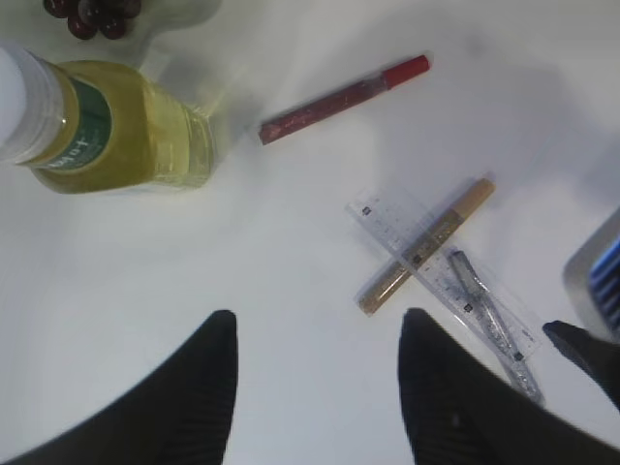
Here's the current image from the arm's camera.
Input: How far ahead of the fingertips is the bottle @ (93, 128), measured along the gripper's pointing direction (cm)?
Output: Around 8.8 cm
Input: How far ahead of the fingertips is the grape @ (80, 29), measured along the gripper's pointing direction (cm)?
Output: Around 24.3 cm
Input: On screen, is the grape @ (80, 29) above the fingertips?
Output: Yes
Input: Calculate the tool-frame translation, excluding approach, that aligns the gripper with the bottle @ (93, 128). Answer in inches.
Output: 3.5 in left, then 1.5 in up
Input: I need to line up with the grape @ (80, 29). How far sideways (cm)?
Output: 15.7 cm left
